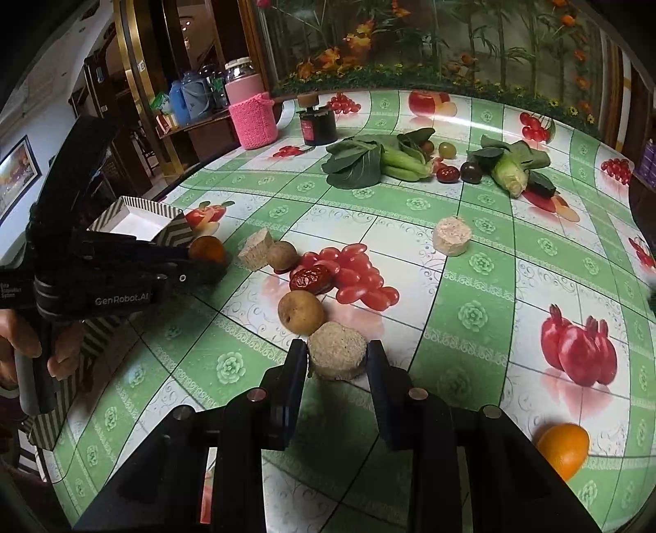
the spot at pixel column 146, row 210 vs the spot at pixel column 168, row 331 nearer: the spot at pixel column 168, row 331
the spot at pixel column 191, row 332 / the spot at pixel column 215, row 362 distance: 38 millimeters
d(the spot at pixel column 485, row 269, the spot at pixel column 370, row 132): 347 millimeters
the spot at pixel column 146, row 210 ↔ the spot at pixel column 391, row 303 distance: 335 millimeters
